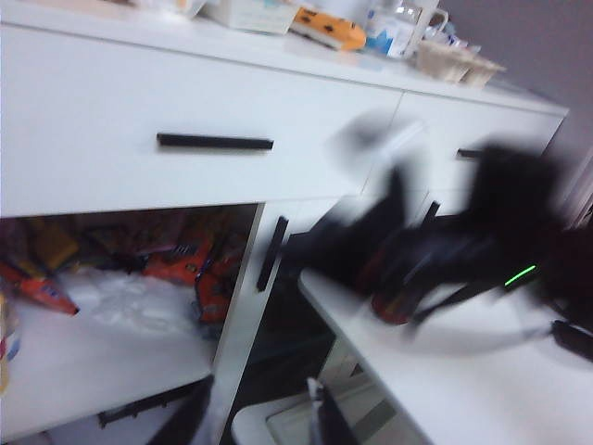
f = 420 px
| lateral correction for the horizontal black bar handle at (168, 139) (centimeters; count right as positive) | -14.7 |
| TCP to the horizontal black bar handle at (168, 139) along tool axis (centimeters) | 39.3 |
